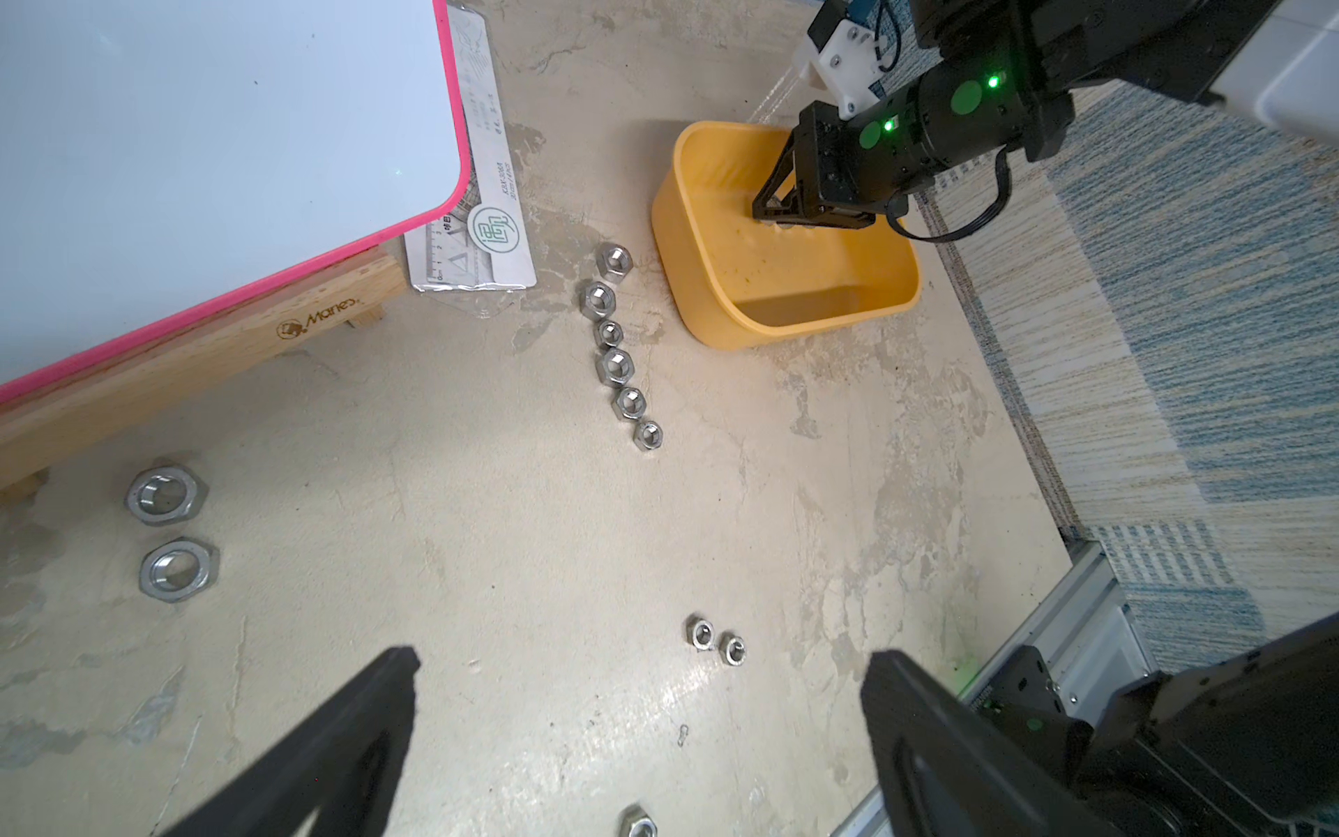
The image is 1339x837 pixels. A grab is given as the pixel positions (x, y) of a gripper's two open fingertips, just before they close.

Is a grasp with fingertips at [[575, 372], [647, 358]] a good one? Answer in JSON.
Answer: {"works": true}

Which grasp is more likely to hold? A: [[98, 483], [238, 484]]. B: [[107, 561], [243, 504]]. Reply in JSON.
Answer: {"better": "A", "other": "slips"}

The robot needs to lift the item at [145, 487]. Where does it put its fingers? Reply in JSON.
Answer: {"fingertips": [[98, 491], [233, 503]]}

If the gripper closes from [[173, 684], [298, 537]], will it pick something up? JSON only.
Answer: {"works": false, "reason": "misses"}

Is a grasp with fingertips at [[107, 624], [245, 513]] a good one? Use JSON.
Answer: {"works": true}

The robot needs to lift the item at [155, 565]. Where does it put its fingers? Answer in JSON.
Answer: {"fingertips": [[109, 538], [248, 603]]}

